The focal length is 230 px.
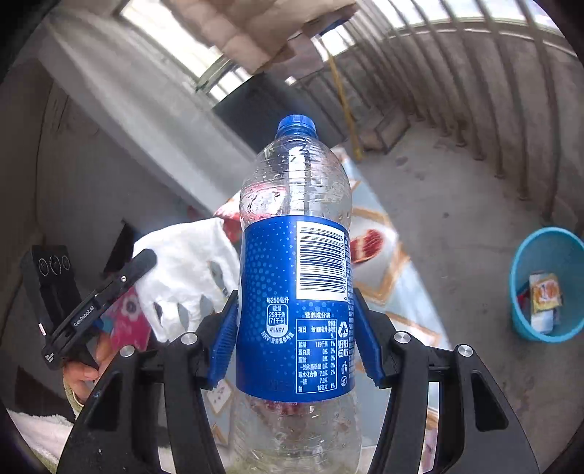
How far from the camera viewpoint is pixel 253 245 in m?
0.10

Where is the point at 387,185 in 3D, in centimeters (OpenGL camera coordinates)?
(43.4, 27.7, -100.2)

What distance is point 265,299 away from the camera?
0.09 meters

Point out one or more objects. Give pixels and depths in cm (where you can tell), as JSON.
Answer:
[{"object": "empty Pepsi bottle", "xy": [295, 292], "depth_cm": 8.5}, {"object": "blue trash bin", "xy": [546, 284]}]

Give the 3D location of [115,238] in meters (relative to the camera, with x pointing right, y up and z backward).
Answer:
(-2.194, 0.040, -2.029)

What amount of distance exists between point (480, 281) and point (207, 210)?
44.98 inches

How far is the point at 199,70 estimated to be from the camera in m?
1.20

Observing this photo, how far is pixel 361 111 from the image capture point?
144.6 centimetres

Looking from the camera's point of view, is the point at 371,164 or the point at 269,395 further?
the point at 371,164

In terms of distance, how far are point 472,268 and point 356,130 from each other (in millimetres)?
1093

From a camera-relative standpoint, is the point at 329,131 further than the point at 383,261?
Yes

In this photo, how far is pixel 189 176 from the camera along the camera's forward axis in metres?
0.94

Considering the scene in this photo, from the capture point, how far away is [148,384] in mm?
53

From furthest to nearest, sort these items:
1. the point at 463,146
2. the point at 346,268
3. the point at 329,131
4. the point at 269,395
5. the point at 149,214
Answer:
the point at 149,214 → the point at 329,131 → the point at 463,146 → the point at 346,268 → the point at 269,395

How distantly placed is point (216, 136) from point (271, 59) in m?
0.46

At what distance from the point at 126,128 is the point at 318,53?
112.5 cm

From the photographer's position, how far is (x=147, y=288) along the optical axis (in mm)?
154

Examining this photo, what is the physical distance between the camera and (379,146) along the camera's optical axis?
1166 mm
